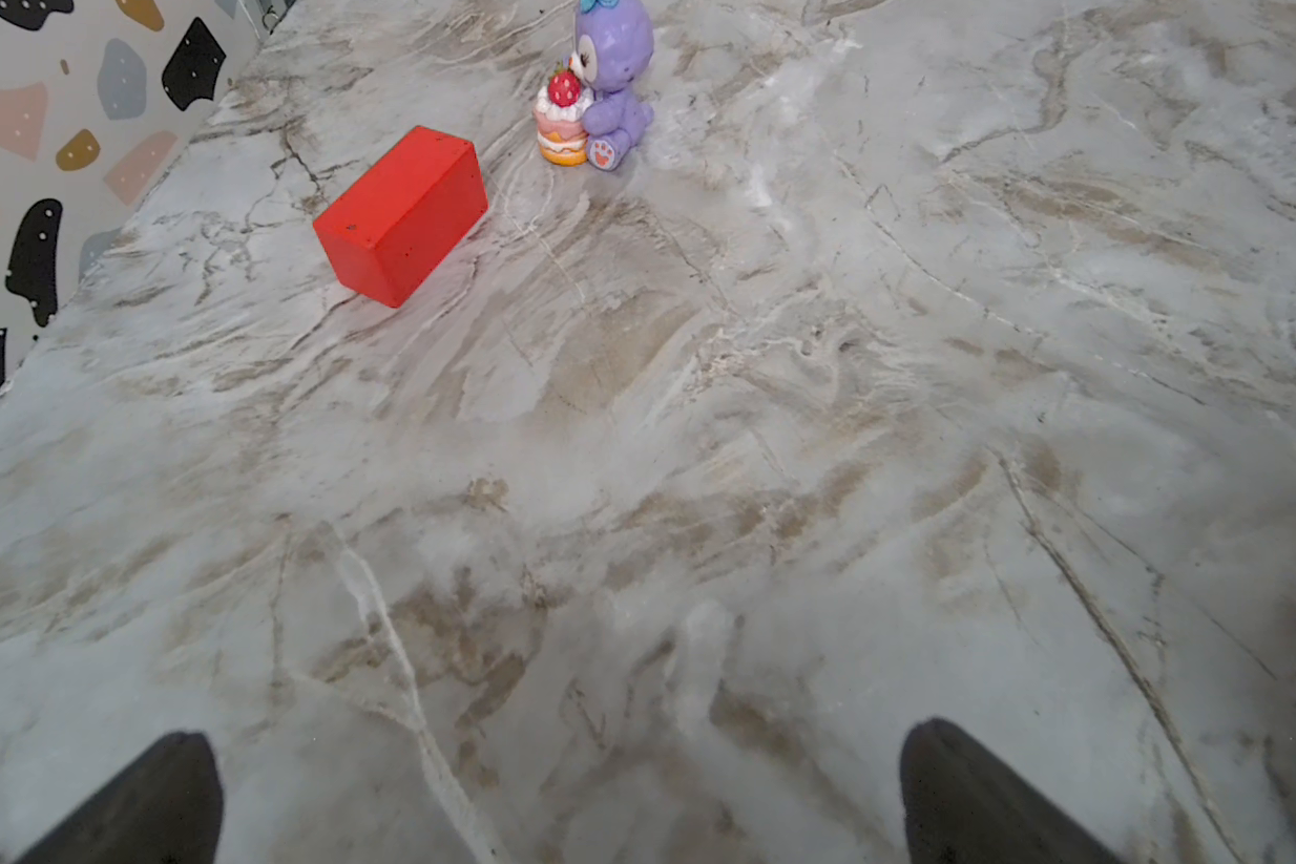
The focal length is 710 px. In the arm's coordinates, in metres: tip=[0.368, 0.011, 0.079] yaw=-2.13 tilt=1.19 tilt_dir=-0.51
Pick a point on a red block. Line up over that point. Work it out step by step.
Red block: at (399, 219)
Going straight down, the gripper lands at: (597, 853)
Offset right in the picture ≈ -0.056 m
Offset up in the picture ≈ 0.162 m
Picture right, in the arm's axes = (cos(yaw), sin(yaw)) = (cos(-2.13), sin(-2.13)) = (-0.531, -0.848)
Picture up, in the arm's axes = (-sin(yaw), cos(yaw)) = (0.848, -0.531)
Move = offset right * picture right + offset up * picture up = -0.056 * (-0.531, -0.848) + 0.162 * (0.848, -0.531) = (0.167, -0.039) m
Target = tip + move = (0.368, 0.011) + (0.167, -0.039) = (0.535, -0.028) m
Distance to move = sqrt(0.167^2 + (-0.039)^2) = 0.171 m
Lined up before the move (within 0.02 m)? 0.171 >= 0.02, so no
